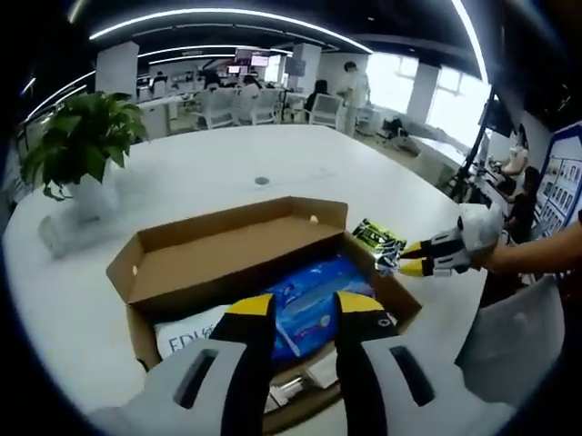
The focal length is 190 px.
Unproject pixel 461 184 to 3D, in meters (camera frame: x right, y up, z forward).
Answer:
(0.872, 0.142, 0.754)

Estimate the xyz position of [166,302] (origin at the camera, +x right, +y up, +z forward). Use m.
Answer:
(-0.138, -0.096, 0.150)

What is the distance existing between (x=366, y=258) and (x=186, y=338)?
9.11 inches

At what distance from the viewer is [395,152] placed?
12.459ft

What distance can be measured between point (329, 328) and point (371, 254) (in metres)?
0.105

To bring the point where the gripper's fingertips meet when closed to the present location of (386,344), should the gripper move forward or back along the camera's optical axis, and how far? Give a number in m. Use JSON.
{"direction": "back", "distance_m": 0.072}

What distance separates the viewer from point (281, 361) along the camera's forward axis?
16.0 cm

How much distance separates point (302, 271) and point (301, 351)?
0.333 feet

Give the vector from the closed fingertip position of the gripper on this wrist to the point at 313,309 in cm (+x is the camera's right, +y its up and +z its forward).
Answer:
(1.8, -5.7, 6.8)

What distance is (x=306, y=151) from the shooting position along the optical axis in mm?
733

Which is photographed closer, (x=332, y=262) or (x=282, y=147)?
(x=332, y=262)

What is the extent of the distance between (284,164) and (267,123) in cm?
244.1

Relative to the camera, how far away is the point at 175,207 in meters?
0.372

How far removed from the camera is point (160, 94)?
316.7 cm

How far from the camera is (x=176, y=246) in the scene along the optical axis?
0.269 m

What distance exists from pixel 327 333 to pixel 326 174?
1.581 ft

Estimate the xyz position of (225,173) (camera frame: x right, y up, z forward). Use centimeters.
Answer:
(-20.5, 10.5, 51.1)

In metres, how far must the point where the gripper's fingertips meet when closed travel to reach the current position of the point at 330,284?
0.113

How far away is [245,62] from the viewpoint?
8.059ft

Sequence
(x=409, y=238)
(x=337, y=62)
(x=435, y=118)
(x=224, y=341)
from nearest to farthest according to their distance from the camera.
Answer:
(x=224, y=341), (x=409, y=238), (x=435, y=118), (x=337, y=62)

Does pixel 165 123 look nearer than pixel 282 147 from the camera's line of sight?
No

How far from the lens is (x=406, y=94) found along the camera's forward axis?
3.881 meters

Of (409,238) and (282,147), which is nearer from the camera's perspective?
(409,238)

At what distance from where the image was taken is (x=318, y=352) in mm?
192

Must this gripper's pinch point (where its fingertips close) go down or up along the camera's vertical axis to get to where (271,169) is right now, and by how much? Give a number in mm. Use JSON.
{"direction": "up", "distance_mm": 176}

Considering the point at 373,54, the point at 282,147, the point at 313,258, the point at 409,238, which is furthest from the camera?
the point at 373,54

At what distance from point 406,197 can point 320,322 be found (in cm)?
53.0
